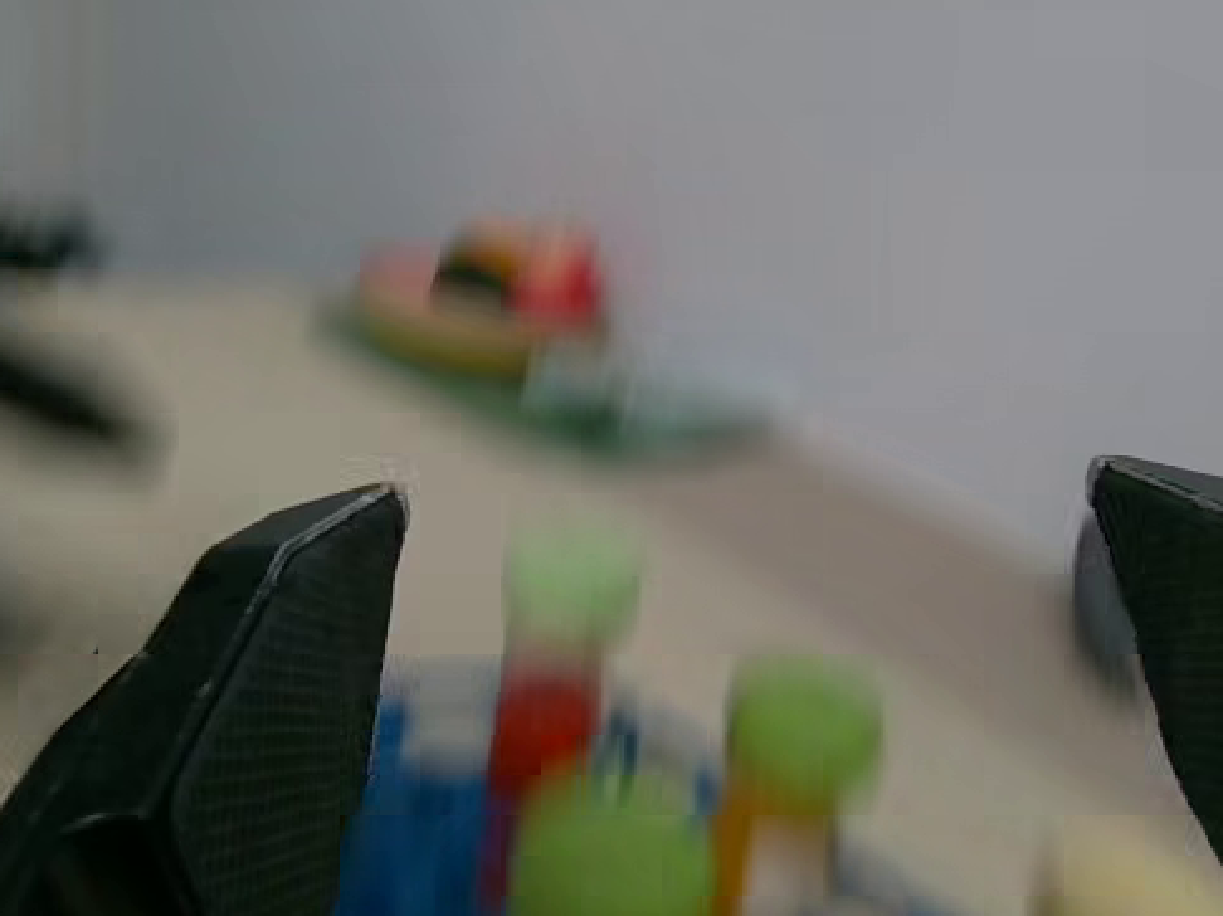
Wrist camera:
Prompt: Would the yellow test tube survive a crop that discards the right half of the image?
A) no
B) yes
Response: A

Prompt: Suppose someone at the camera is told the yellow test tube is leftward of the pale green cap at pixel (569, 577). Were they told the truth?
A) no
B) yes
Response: A

